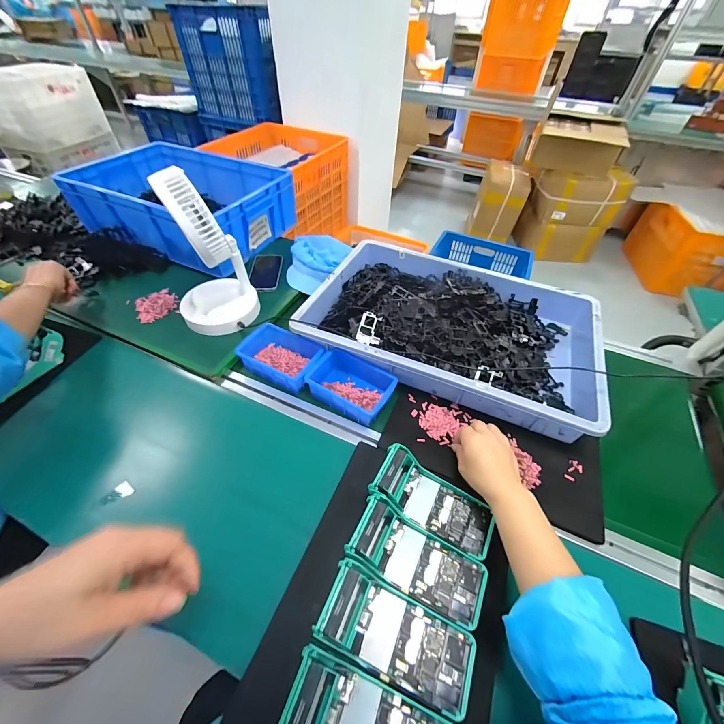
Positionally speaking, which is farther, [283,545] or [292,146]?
[292,146]

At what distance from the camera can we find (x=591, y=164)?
5.958ft

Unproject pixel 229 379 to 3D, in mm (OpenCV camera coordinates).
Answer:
(-255, 33, 609)

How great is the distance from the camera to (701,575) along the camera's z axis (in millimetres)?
439

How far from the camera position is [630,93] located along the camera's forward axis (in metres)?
1.91

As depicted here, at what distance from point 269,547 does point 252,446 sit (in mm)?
199

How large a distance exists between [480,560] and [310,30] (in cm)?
178.7

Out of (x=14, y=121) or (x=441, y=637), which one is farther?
(x=14, y=121)

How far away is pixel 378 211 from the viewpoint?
6.376 ft

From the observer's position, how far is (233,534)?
609mm

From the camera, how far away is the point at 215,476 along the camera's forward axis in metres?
0.62

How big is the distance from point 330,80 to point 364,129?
0.26 metres

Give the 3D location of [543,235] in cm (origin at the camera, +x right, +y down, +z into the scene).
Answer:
(119.0, -82.8, 208.0)

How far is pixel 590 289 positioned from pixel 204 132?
2.53 m

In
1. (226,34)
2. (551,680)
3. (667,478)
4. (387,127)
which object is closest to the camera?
(551,680)

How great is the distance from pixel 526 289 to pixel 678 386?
1.254 feet

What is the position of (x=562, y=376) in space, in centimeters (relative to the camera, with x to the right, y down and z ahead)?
(39.0, 2.9, 61.7)

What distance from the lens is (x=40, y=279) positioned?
57.6 cm

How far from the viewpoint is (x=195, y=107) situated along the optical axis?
149.3 cm

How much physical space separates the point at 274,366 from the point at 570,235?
222.2 centimetres

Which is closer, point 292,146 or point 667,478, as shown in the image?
point 667,478

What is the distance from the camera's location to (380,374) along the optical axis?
23.69 inches

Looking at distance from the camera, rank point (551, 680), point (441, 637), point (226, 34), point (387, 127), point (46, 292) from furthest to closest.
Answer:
1. point (387, 127)
2. point (226, 34)
3. point (46, 292)
4. point (441, 637)
5. point (551, 680)
